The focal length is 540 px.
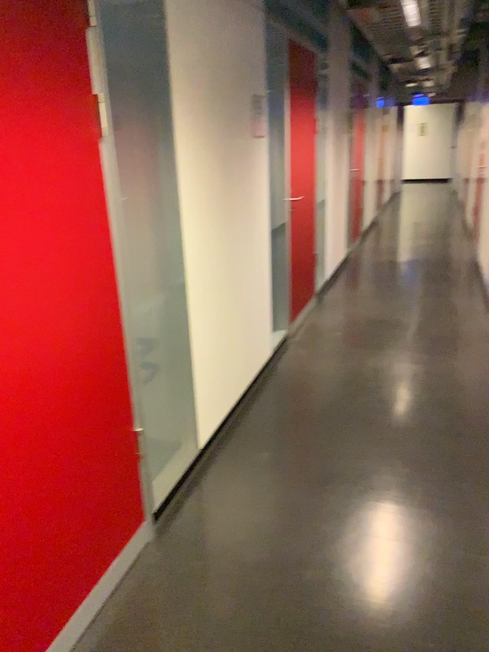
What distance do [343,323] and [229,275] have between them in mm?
1820

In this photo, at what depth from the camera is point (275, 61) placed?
372 cm

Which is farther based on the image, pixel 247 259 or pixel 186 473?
pixel 247 259

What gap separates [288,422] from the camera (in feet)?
9.73

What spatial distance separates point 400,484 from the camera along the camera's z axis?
240 cm

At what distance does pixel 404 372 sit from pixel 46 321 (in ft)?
8.51

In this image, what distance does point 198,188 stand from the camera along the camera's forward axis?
2.46m

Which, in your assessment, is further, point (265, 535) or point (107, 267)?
point (265, 535)

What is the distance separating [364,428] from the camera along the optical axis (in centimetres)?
287

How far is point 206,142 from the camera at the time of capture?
2514 millimetres

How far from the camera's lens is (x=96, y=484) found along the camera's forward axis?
181cm

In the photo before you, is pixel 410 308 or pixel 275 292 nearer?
pixel 275 292

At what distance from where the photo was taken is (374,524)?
2154mm

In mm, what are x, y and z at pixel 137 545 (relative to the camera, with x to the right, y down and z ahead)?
(-405, 866, 2070)

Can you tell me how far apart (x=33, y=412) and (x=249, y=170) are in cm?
215

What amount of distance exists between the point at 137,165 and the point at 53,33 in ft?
2.21

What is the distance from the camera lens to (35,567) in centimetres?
153

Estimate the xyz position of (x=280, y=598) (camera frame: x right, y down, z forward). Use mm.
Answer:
(124, 943, 1822)

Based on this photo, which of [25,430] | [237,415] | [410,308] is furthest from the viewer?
[410,308]

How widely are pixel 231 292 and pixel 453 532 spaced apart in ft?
5.20

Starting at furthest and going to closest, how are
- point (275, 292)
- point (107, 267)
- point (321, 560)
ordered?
point (275, 292)
point (321, 560)
point (107, 267)

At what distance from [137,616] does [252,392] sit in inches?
66.2

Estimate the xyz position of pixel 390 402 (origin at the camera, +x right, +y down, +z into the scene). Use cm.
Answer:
(85, 48, 313)
